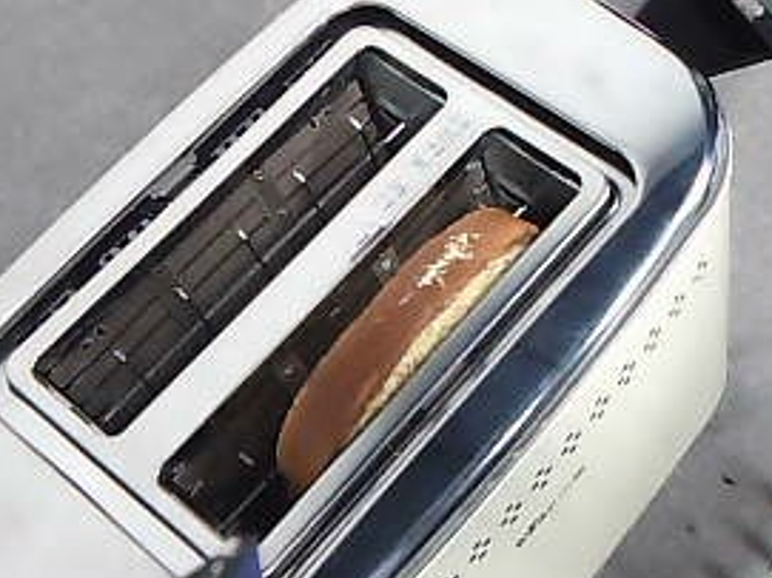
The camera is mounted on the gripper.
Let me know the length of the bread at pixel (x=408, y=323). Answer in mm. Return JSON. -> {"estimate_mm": 98}
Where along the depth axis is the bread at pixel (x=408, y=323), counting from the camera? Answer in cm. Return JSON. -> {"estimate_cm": 35.9}
